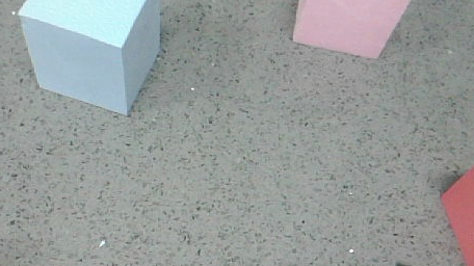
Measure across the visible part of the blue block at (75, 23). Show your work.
Actual size ≈ 9.1 cm
Edge pixels: (22, 6), (158, 50)
Size in the image = √((158 - 22)² + (50 - 6)²) = 143 px
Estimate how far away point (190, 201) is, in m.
0.300
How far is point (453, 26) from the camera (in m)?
0.392
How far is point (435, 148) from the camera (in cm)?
33.6
